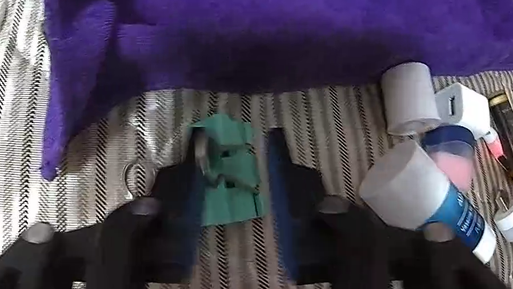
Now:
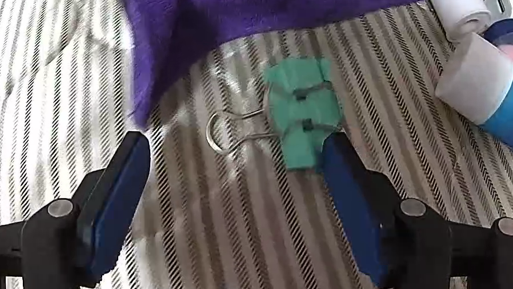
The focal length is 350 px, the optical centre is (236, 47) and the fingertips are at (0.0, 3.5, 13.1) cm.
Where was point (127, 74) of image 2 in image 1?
[42, 103]
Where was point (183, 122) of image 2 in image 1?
[91, 172]
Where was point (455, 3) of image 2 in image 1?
[405, 100]
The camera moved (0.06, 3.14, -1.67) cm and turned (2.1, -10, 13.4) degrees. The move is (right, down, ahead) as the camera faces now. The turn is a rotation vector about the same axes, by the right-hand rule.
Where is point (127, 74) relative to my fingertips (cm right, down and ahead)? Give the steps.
In image 1: (42, 103)
Lens distortion: too large to triangulate
Depth ≈ 15.7 cm
Right of the camera ≈ -5.1 cm
Down from the camera ≈ 1.2 cm
From the fingertips = (right, down, depth) - fingertips = (-5.1, 1.2, 15.7) - (0.0, 3.5, 13.1) = (-5.1, -2.3, 2.6) cm
Is that point where the fingertips would close? no
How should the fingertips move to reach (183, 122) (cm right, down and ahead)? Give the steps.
In image 1: (91, 172)
Lens distortion: too large to triangulate
Depth ≈ 14.5 cm
Right of the camera = (x - centre x) * depth / focal length = (183 - 236) * 14.5 / 350 = -2.2 cm
Down from the camera = (y - centre y) * depth / focal length = (122 - 47) * 14.5 / 350 = 3.1 cm
From the fingertips = (right, down, depth) - fingertips = (-2.2, 3.1, 14.5) - (0.0, 3.5, 13.1) = (-2.2, -0.4, 1.4) cm
Is that point where the fingertips would close? no
